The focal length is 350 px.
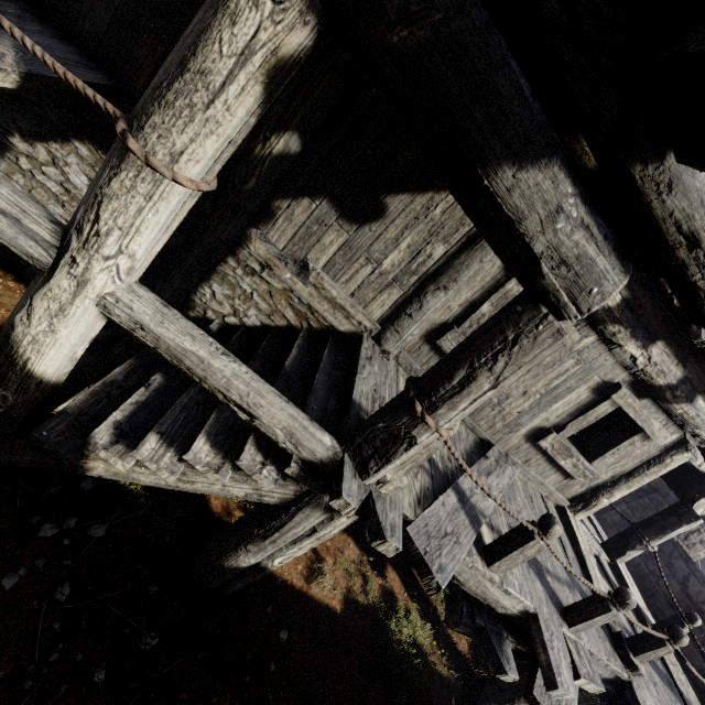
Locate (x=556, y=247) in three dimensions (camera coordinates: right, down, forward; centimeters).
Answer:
(112, -58, 194)

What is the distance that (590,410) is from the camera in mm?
5129

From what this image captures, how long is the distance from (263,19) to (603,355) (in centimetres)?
521

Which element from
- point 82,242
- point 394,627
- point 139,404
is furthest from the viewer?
point 394,627

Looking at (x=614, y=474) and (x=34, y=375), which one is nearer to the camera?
(x=34, y=375)

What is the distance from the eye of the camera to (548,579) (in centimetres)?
422

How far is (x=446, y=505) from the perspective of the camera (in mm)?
3332

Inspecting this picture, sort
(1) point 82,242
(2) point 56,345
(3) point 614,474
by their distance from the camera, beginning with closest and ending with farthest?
(1) point 82,242, (2) point 56,345, (3) point 614,474

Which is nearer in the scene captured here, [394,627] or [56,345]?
[56,345]

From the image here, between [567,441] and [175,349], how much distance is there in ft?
19.3

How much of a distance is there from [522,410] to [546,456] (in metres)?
1.11

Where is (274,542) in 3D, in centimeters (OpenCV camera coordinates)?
(-67, 164, 304)

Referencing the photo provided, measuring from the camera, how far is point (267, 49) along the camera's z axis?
1568mm

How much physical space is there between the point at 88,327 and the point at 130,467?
1.23 meters

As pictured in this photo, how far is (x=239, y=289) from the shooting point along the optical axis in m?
4.41

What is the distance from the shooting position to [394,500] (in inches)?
114

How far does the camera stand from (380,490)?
2844 mm

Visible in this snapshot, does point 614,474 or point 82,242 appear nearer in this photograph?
point 82,242

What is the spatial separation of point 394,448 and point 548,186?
191 centimetres

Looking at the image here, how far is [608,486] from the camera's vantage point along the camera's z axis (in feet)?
19.3

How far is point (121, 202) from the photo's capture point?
1.85 metres

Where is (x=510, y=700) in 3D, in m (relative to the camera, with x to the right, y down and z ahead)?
(2.25, 4.95, 5.02)

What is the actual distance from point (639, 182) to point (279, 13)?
1.81m
